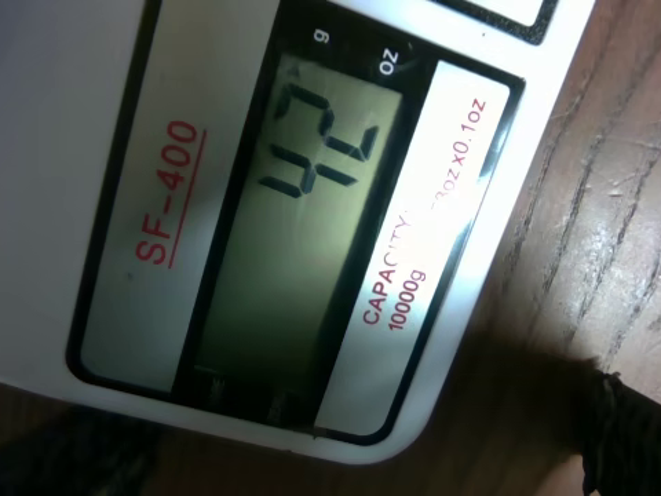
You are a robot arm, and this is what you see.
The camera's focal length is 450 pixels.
| the surface at (613, 378) distance to camera (millimetres) | 86 |
| distance from camera to the surface at (178, 357) (millimetres) | 78 |
| the surface at (282, 459) to the surface at (439, 357) dist (millimetres) | 43 |
| the surface at (282, 459) to the surface at (248, 72) depth separation (millimetres) | 29 |
| camera-to-surface at (47, 298) distance (millimetres) | 76 |
